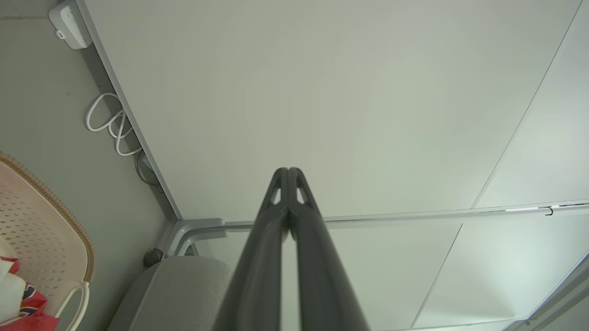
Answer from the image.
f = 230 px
Find the depth of pixel [488, 160]. No need to be exact.

76 cm

Find the depth of pixel [366, 110]. No need to be exact.

66 cm

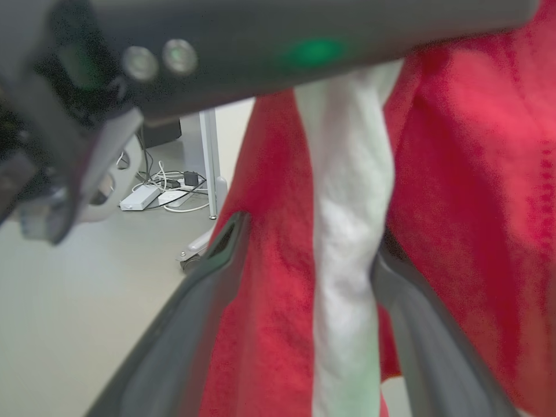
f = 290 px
Find the depth of pixel [77, 314]. No need to be exact.

75 cm

Find the depth of pixel [77, 243]. No need to be exact.

101 cm

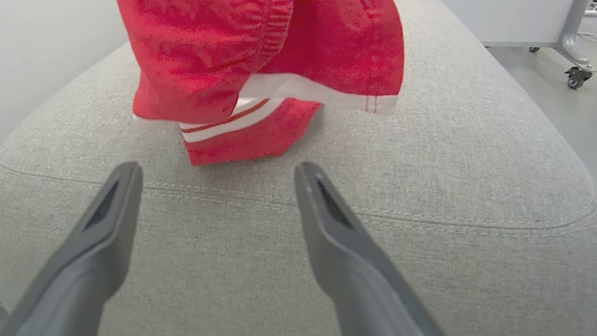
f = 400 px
Find the depth of pixel [158, 305]. No need to be exact.

32 cm

Find the depth of pixel [468, 199]. No need to be exact.

29 cm

